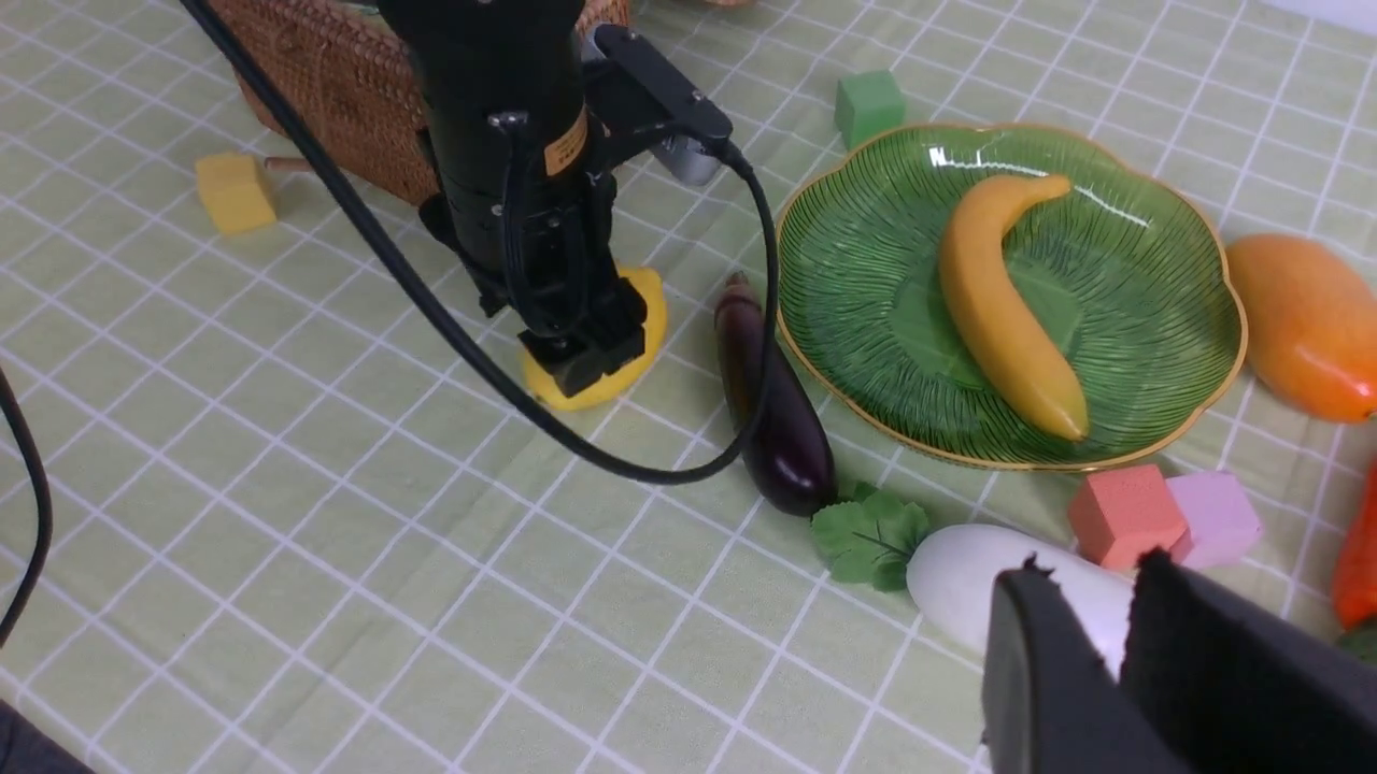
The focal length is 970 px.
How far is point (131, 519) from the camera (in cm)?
50.3
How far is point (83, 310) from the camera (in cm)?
58.6
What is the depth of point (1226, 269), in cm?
53.1
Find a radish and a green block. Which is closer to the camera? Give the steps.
Radish: at (968, 571), depth ≈ 42.5 cm
Green block: at (870, 106), depth ≈ 62.1 cm
Compare the depths: 42.5 < 62.1
Answer: radish
